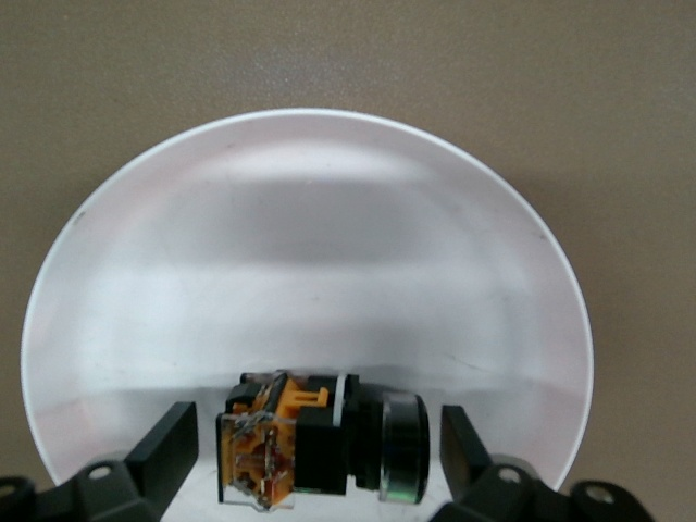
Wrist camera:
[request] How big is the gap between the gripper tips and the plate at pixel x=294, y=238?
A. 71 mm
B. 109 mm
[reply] A. 71 mm
